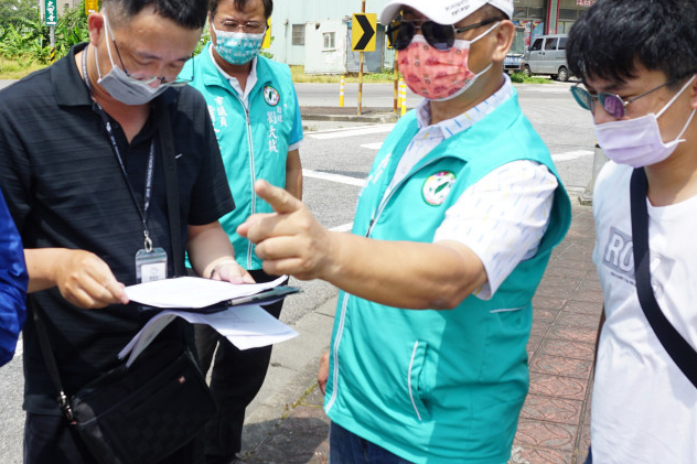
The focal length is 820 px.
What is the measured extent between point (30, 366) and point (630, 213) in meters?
1.51

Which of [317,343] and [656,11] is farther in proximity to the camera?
[317,343]

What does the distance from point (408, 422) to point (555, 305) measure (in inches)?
179

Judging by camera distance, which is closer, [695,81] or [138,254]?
[695,81]

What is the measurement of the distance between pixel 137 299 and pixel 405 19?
0.94 meters

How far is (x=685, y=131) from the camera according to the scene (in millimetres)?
1681

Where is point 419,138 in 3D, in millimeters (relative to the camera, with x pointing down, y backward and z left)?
(-230, -2040, -170)

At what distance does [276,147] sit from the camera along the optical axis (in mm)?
3763

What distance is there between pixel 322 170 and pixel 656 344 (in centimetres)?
963

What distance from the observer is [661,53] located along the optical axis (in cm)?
167

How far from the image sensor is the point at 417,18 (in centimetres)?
201

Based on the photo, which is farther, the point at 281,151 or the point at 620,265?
the point at 281,151

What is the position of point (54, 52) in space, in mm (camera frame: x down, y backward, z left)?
(-6947, -30589, 11332)

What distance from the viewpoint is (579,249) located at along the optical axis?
8.00 m

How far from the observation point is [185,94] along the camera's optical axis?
238cm

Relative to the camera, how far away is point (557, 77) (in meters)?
33.0

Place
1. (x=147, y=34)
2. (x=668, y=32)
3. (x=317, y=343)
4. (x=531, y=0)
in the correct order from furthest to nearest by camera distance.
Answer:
(x=531, y=0)
(x=317, y=343)
(x=147, y=34)
(x=668, y=32)

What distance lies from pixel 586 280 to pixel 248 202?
13.7ft

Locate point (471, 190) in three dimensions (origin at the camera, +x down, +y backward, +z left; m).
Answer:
(-0.09, -1.77, -0.25)

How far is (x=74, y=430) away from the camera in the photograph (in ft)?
6.78

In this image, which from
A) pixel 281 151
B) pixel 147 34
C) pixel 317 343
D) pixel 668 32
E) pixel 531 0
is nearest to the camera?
pixel 668 32

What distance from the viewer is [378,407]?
6.47ft

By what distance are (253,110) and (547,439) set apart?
6.95 ft
